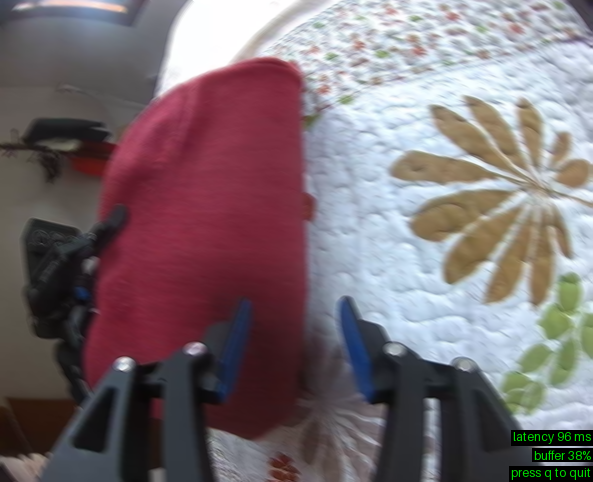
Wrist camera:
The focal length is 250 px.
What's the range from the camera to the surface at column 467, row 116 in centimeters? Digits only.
11.6
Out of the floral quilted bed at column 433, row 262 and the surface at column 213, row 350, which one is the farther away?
floral quilted bed at column 433, row 262
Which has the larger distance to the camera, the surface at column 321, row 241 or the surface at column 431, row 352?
surface at column 321, row 241
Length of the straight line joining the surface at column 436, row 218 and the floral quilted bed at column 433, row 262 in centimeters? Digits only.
2.6
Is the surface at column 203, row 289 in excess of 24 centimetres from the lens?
No.
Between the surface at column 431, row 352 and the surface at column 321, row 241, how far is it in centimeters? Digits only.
11.2
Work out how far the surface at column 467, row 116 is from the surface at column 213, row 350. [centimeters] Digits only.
19.1
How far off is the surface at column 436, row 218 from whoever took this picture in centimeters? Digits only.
13.0
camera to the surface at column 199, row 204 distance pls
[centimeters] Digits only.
14.5
